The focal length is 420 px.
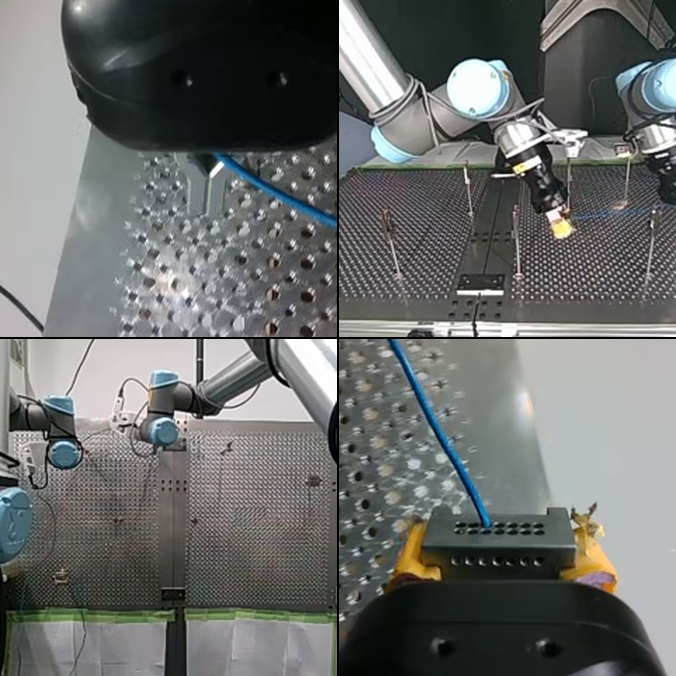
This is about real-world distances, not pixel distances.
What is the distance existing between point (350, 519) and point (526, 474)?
0.134 metres

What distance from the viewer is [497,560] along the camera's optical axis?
0.400ft

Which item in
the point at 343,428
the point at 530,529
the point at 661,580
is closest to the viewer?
the point at 530,529

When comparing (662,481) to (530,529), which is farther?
(662,481)

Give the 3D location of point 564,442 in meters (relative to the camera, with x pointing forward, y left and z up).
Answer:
(0.335, -0.045, 0.051)

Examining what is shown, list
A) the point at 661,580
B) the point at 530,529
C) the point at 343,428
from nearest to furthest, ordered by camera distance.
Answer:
the point at 530,529
the point at 343,428
the point at 661,580

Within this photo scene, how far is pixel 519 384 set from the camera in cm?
33.0

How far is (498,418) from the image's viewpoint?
32.5 centimetres

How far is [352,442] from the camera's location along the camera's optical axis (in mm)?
303

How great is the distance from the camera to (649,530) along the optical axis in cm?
34.4

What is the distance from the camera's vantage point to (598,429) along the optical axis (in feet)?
1.114

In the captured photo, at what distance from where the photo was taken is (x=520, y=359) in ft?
1.086

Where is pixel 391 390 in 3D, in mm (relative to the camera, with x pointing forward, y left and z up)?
(311, 85, 86)

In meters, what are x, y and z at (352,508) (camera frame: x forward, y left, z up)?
(0.301, 0.111, -0.001)

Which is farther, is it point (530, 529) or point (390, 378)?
point (390, 378)

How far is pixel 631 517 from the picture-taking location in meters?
0.342

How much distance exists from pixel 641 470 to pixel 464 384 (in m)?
0.155

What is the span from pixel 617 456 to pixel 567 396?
0.063 m

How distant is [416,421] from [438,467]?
3.8 centimetres

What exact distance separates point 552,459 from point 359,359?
0.528ft

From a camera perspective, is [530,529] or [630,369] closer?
[530,529]

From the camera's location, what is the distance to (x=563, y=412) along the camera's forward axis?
33.5 cm

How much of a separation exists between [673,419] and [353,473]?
25.4 cm
